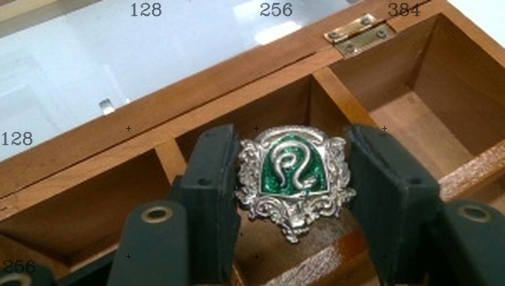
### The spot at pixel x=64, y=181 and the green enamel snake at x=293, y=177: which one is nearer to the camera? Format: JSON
{"value": "green enamel snake at x=293, y=177"}

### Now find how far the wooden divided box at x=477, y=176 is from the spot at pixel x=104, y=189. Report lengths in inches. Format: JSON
{"value_in": 4.9}

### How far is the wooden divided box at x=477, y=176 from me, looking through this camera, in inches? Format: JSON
{"value_in": 4.5}

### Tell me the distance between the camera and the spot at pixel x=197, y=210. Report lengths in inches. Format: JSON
{"value_in": 2.8}

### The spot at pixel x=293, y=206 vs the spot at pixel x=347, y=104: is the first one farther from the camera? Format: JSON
{"value": false}

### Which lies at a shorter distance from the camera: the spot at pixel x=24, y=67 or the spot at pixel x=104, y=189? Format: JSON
{"value": "spot at pixel x=104, y=189"}

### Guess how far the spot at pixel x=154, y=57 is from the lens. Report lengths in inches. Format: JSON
{"value_in": 8.1}

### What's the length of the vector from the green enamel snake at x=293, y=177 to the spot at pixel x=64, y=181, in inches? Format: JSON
{"value_in": 3.1}

